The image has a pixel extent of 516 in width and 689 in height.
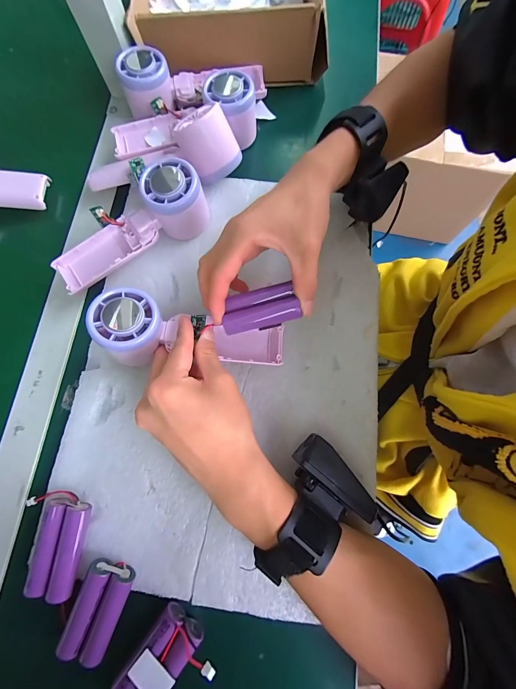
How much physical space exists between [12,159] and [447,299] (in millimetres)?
615

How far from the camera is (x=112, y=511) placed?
9.78 inches

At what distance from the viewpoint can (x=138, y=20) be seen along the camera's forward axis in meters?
0.307

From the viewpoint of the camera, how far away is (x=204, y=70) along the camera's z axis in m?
0.346

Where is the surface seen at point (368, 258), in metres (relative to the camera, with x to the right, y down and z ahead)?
(0.116, -0.090, 0.302)

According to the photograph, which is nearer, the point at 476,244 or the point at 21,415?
the point at 476,244

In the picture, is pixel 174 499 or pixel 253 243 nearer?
pixel 253 243

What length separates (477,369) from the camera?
10.29 inches

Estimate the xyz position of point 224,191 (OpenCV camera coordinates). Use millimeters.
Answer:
(-37, -168, 318)

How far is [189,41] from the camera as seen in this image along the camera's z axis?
31.8 cm

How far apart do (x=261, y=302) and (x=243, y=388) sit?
84mm

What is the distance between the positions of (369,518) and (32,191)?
1.519ft

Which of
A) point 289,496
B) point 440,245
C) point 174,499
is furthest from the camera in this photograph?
point 440,245

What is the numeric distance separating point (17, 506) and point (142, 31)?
1.640ft

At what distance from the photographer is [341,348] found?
0.918 ft

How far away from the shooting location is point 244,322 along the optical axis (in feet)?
0.803

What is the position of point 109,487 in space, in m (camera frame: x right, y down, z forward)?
(-0.130, 0.125, 0.253)

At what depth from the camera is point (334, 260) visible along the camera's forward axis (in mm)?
304

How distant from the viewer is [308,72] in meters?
0.360

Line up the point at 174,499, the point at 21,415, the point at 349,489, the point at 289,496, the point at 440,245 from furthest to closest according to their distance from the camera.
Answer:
the point at 440,245 > the point at 21,415 > the point at 174,499 > the point at 349,489 > the point at 289,496

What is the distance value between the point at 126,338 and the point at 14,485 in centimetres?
18.4

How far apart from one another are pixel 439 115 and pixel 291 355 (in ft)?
0.916

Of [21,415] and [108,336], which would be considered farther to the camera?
[21,415]
